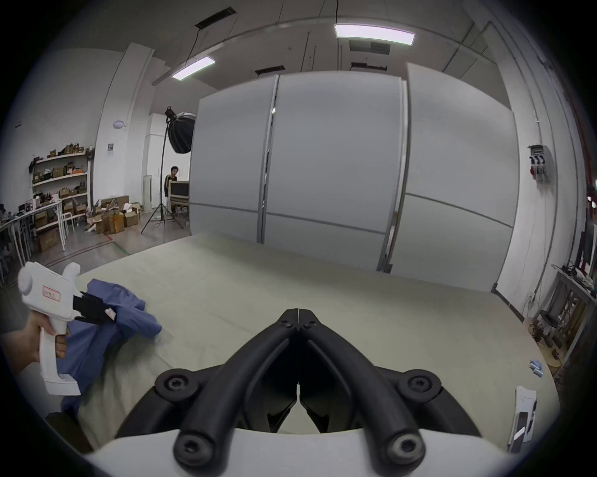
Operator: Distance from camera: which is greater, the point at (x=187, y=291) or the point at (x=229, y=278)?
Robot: the point at (x=229, y=278)
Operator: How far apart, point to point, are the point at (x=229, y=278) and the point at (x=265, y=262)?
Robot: 22.3 centimetres
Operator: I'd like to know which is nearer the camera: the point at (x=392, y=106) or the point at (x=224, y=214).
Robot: the point at (x=392, y=106)
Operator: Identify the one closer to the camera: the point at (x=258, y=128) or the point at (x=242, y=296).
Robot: the point at (x=242, y=296)
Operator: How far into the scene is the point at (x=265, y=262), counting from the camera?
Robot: 83.2 centimetres
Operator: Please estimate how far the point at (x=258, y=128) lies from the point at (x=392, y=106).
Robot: 105.6 centimetres
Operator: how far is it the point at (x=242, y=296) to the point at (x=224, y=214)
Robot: 122.1 centimetres
